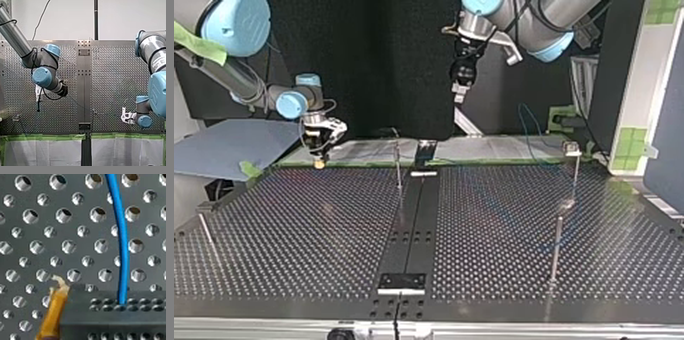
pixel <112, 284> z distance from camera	24.2 cm
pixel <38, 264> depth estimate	24.5 cm
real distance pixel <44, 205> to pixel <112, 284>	6.3 cm
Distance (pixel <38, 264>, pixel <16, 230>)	2.5 cm
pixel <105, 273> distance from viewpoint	24.2 cm
